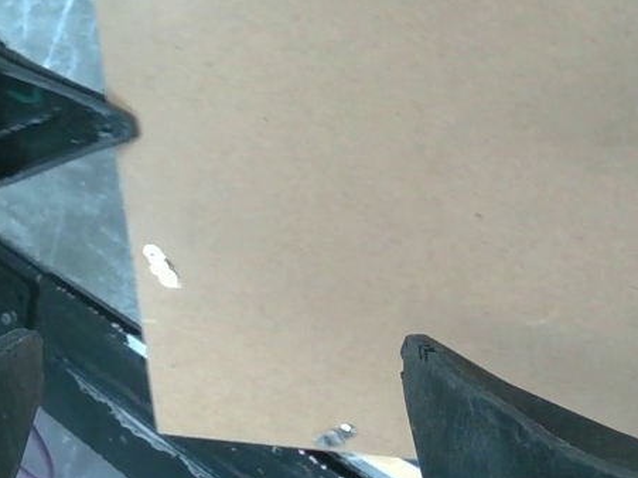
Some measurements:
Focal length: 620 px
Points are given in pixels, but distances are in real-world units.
The point at (526, 251) and the point at (108, 75) sit about 21.7 centimetres from each other.
The point at (275, 301) and the point at (461, 362) sit about 19.5 centimetres from each other.
The point at (259, 10) and the point at (562, 130) sit about 14.1 centimetres from each other.
The z-distance from the camera to the point at (70, 341) is 48.2 centimetres.
The point at (461, 362) appears at a camera distance of 12.2 centimetres.
The range from the camera to the point at (562, 130) is 27.2 centimetres.
The distance between the camera and the point at (526, 251) comes out to 28.3 centimetres.
The distance between the lens and the point at (108, 75) is 30.2 centimetres.
